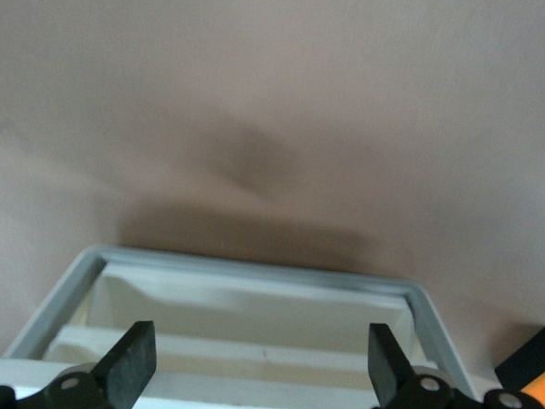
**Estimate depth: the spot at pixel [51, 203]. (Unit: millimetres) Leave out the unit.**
291

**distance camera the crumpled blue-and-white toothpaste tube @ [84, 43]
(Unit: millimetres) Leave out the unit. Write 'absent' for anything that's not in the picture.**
absent

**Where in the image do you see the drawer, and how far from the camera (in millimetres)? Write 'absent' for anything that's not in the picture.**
[253, 282], 288 mm

